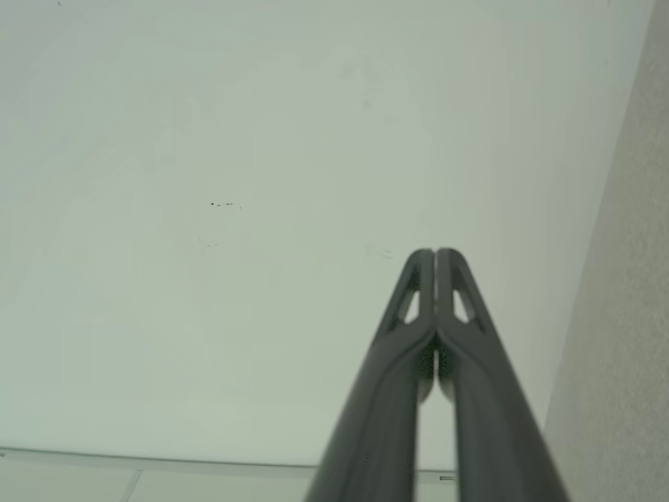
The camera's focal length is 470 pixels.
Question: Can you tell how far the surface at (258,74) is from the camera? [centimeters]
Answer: 51.2 cm

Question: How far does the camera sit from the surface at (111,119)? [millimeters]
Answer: 574 mm

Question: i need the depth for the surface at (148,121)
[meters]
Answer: 0.567 m

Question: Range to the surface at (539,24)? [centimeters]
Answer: 42.9 cm

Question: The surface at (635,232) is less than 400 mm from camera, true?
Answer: yes

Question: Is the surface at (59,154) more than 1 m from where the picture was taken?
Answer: no

